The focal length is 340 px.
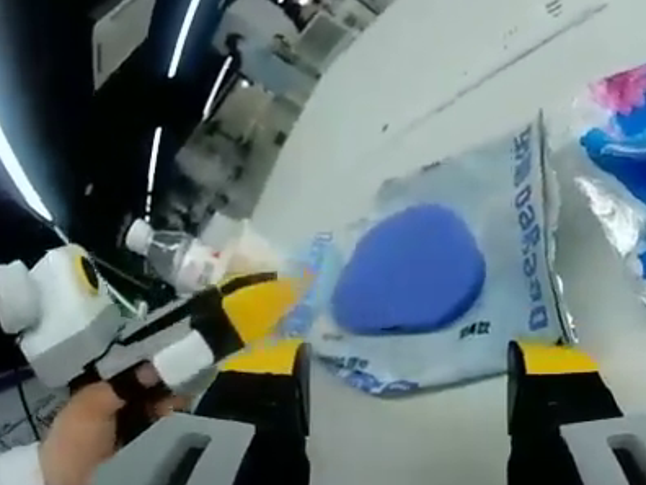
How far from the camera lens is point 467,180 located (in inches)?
6.59

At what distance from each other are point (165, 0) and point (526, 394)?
15.065 ft

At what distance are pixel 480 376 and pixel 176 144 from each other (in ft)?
18.423

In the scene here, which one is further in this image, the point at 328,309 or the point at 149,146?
the point at 149,146

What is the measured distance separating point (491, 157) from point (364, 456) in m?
0.176

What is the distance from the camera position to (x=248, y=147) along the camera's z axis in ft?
16.733

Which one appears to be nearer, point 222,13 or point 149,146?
point 222,13

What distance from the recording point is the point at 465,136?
205mm

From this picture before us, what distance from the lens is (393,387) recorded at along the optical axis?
16.4 cm

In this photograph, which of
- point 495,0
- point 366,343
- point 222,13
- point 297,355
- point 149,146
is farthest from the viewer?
point 149,146

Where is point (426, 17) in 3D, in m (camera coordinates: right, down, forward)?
(0.136, -0.321, 0.401)

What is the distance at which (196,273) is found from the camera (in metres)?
0.329

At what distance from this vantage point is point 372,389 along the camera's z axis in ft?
0.579

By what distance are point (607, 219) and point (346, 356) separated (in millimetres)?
166

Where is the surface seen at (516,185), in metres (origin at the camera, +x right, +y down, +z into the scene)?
(0.083, -0.023, 0.131)

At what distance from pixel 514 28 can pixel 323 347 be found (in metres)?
0.280

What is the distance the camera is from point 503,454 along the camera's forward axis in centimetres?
10.0

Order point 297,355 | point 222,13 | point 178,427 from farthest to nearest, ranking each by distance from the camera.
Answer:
1. point 222,13
2. point 297,355
3. point 178,427

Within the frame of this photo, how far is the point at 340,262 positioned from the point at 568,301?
0.571 ft

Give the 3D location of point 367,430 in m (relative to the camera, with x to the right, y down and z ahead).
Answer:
(0.019, 0.106, 0.173)

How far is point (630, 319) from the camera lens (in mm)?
78

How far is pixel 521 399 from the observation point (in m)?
0.076

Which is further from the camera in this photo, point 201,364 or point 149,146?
point 149,146
